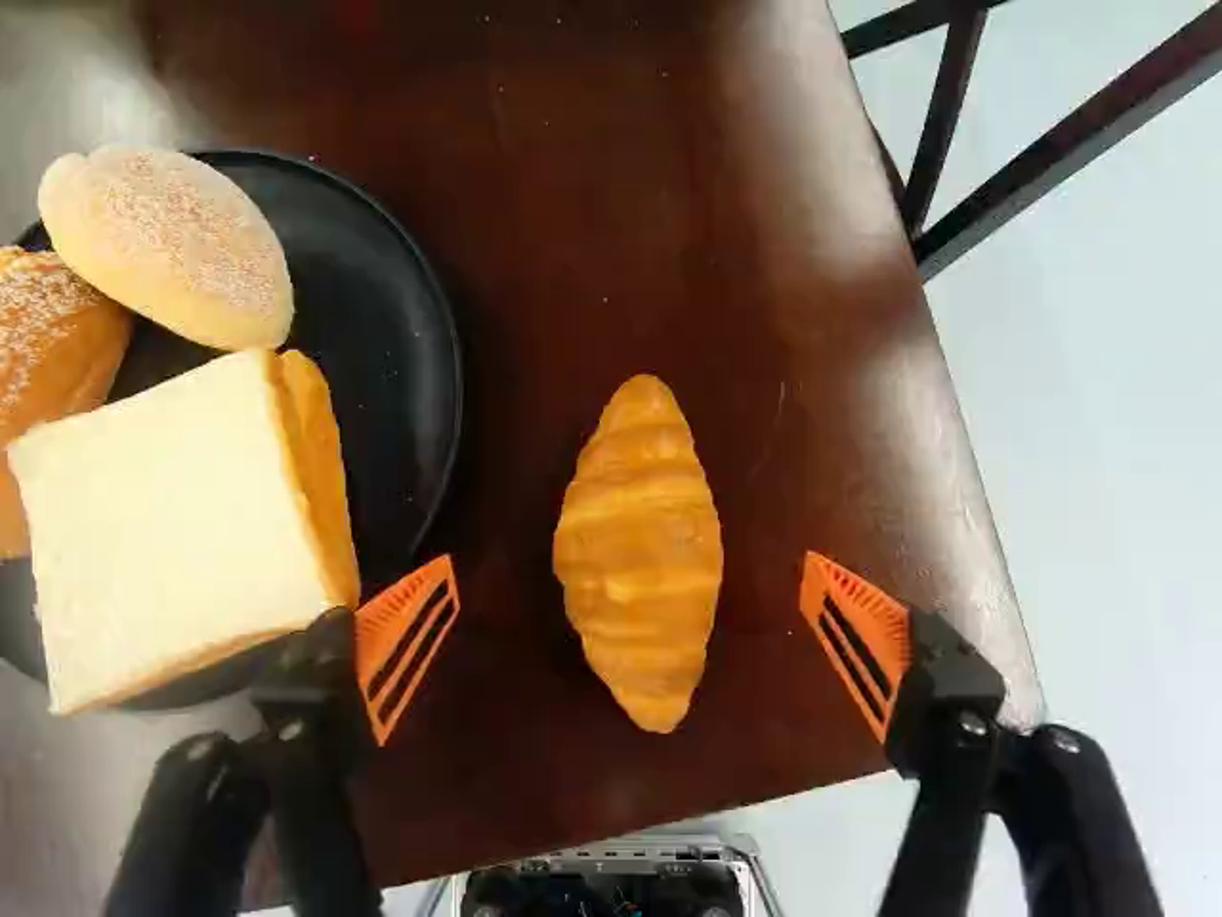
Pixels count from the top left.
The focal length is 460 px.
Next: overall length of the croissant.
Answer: about 5.6 inches
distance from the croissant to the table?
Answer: about 7.1 inches
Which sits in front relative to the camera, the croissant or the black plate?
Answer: the croissant
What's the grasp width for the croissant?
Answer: about 2.6 inches
